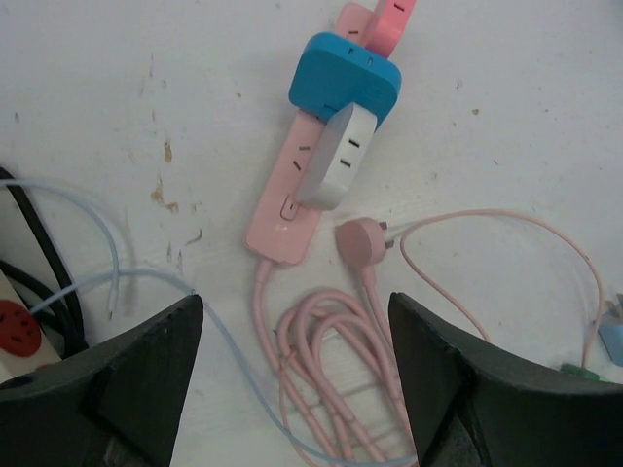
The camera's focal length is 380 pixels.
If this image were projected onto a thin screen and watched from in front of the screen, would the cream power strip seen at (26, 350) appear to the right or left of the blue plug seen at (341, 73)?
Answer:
left
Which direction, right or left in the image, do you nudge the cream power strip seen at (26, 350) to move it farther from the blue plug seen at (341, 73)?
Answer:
left
